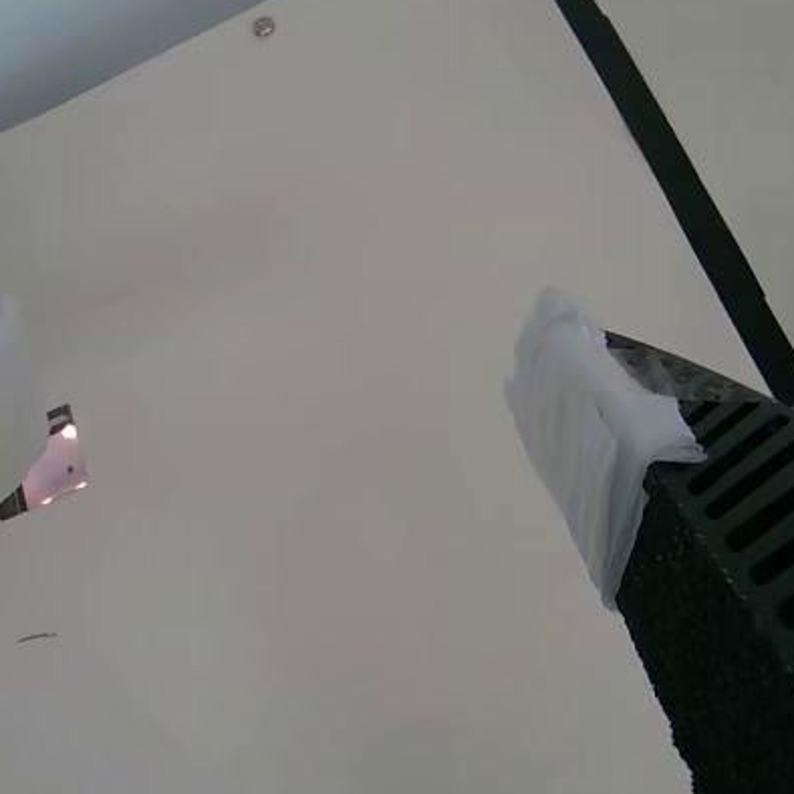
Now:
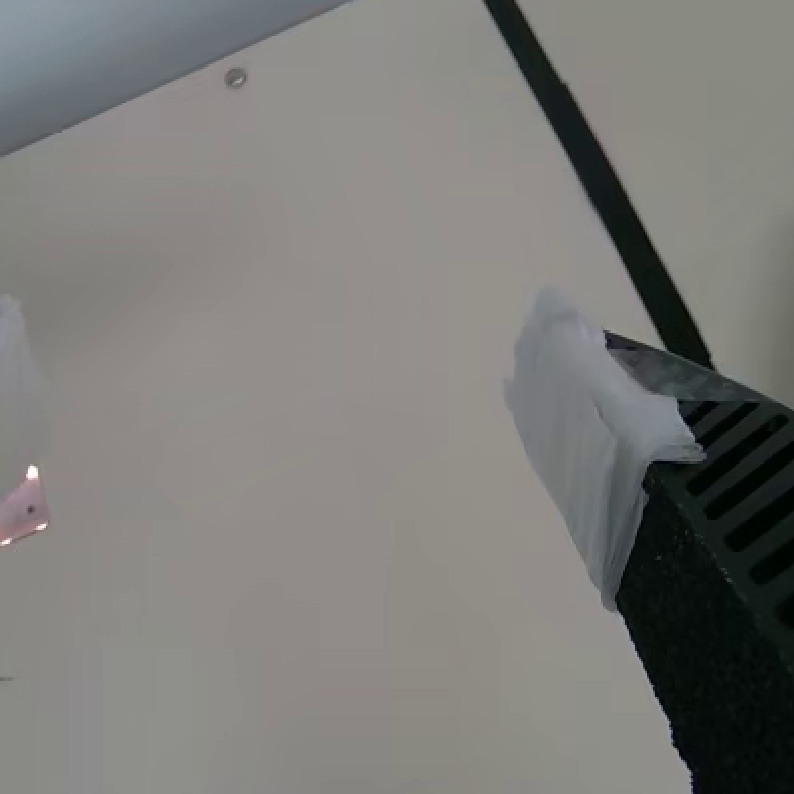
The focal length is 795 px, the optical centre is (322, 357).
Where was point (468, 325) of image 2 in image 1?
[506, 276]
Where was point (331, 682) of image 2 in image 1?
[368, 641]
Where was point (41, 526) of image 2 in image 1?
[80, 485]
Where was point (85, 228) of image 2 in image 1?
[114, 188]
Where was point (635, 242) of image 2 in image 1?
[683, 186]
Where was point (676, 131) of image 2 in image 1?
[726, 68]
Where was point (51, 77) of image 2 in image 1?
[76, 35]
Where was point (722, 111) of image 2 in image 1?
[777, 44]
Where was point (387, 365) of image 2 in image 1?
[423, 320]
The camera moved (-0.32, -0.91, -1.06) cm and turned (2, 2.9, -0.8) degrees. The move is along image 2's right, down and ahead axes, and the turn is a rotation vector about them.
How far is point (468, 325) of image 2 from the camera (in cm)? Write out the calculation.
Match in image 1: (506, 276)
Lens distortion: small
Without the rotation = (506, 276) rotated by (-2, -2.9, 0.8) degrees = (464, 307)
Parallax in y = 307 - 325 = -18 px
Pixels from centre = 307 - 357 = -50 px
Depth = (focal length * move down - pixels from centre * move ahead) / parallax = (795 * (-0.91) - (-50) * (-1.06)) / (-18) = (-723.45 - 53) / (-18) = -776.45 / (-18) = 43.1 cm
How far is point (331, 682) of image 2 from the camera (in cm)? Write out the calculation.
Match in image 1: (368, 641)
Lens distortion: small
Without the rotation = (368, 641) rotated by (-2, -2.9, 0.8) degrees = (324, 673)
Parallax in y = 673 - 682 = -9 px, too small to triangulate
Depth ~ 40.1 cm
